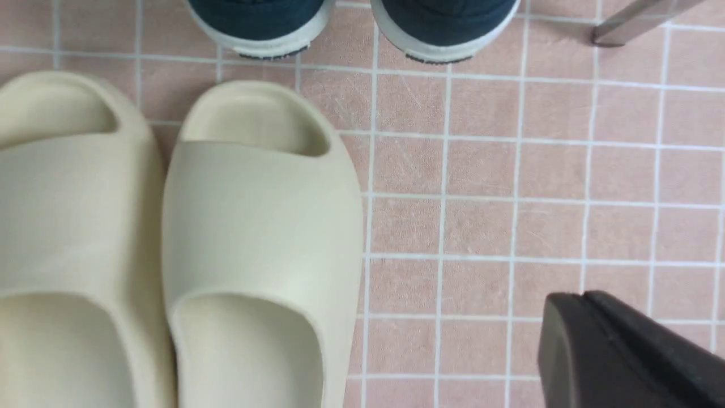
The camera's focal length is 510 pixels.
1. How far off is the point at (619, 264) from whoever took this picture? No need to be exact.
approximately 34 cm
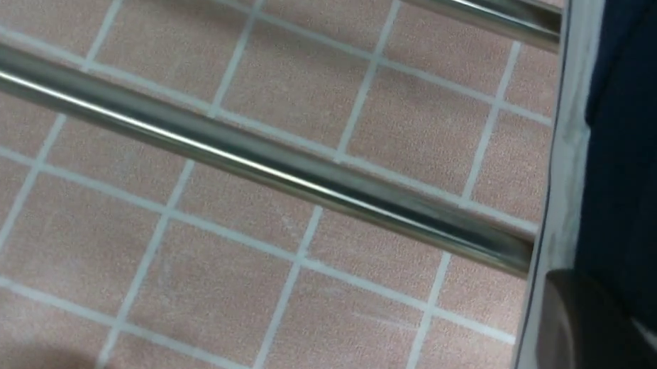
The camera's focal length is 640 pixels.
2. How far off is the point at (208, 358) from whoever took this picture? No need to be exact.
approximately 22 cm
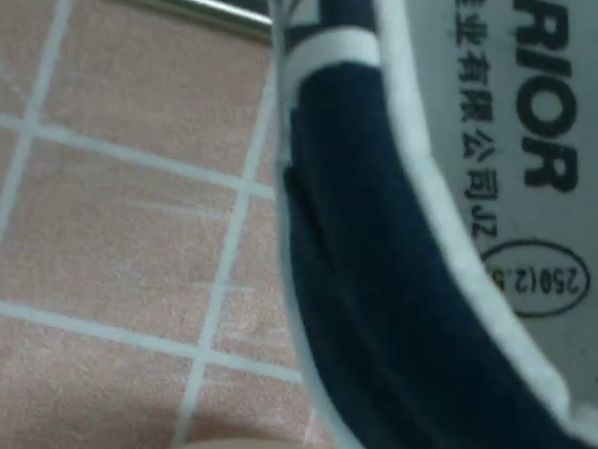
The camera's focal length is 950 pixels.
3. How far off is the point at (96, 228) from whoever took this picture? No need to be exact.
approximately 23 cm
